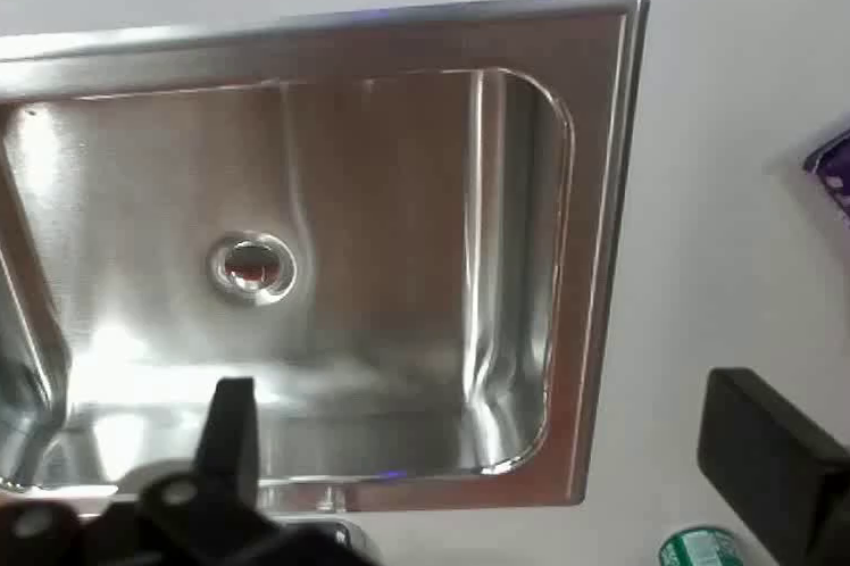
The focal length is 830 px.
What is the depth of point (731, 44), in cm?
42.7
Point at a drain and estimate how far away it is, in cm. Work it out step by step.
Location: (252, 265)
Opposite edges: (209, 269), (294, 269)
Apparent span = 294 - 209 = 85 px
Physical span ≈ 6.6 cm
Distance = focal length × physical span / apparent span = 830 × 6.6 / 85 = 64.4 cm
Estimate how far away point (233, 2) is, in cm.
42.9
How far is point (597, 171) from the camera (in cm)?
46.4
